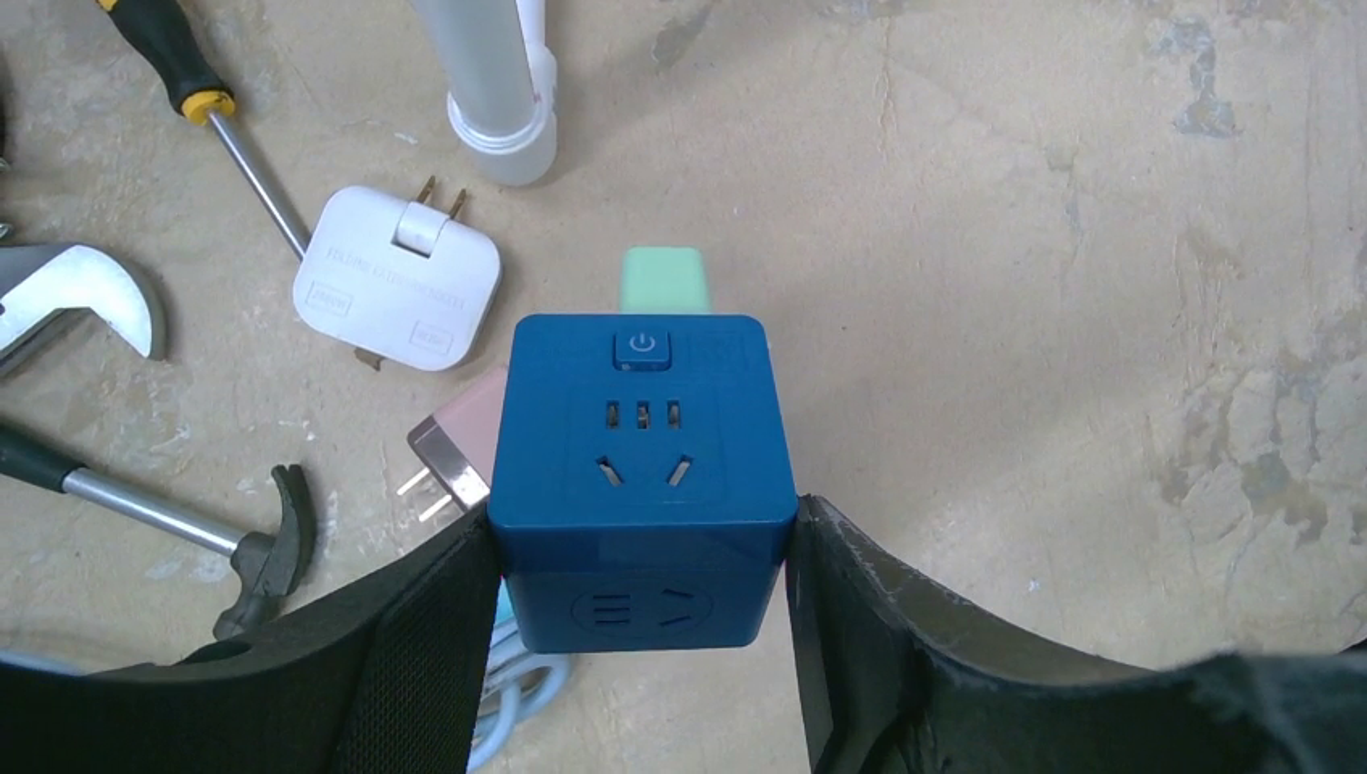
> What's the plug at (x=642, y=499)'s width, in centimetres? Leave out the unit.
5.8
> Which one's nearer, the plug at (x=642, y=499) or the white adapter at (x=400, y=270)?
plug
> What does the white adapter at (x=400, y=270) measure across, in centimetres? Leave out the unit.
6.5
